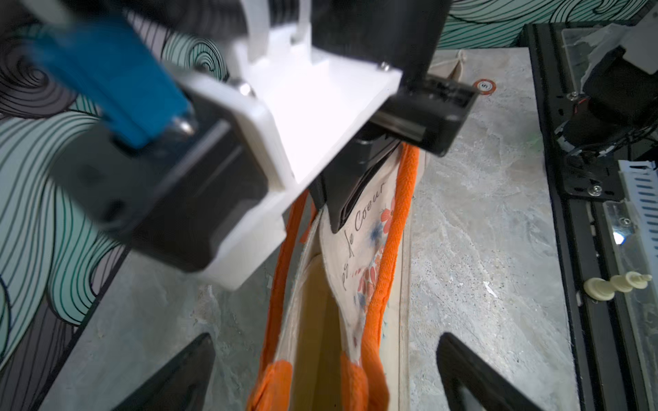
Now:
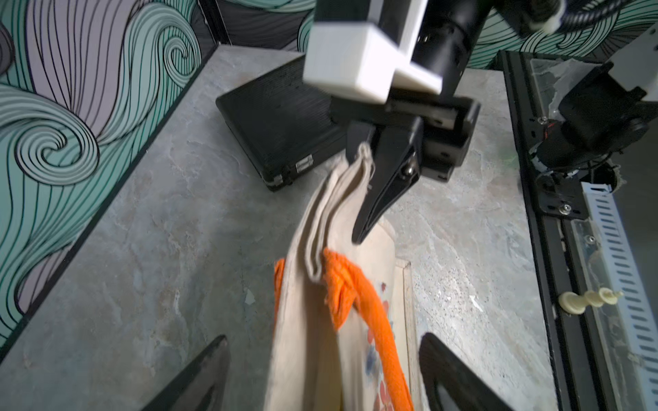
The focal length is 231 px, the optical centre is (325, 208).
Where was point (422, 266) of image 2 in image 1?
[434, 253]
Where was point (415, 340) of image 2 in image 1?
[425, 323]
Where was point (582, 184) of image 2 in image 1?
[619, 162]
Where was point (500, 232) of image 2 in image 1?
[519, 217]
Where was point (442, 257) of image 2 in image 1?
[455, 243]
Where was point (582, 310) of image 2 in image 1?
[610, 297]
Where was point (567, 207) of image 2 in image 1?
[597, 188]
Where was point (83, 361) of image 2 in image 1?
[140, 334]
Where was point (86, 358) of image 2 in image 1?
[142, 331]
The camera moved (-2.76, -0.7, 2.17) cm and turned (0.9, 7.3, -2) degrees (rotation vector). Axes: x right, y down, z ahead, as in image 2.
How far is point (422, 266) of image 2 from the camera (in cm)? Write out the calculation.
Match in image 1: (434, 253)
Lens distortion: small
Corrected for the turn = (434, 253) rotated by (-0.9, -7.3, 2) degrees = (399, 258)
Parallax in x = 399 − 422 = -23 px
Pixels from centre = 399 − 325 = 74 px
Depth = (focal length × move right − pixels from centre × move ahead) ÷ parallax = (231 × (-2.76) − 74 × 2.17) ÷ (-23) = (-637.56 − 160.58) ÷ (-23) = -798.14 ÷ (-23) = 34.7 cm
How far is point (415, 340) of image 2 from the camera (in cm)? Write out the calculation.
Match in image 1: (425, 323)
Lens distortion: small, but non-square pixels can throw off triangulation
Depth by eye ≈ 30.1 cm
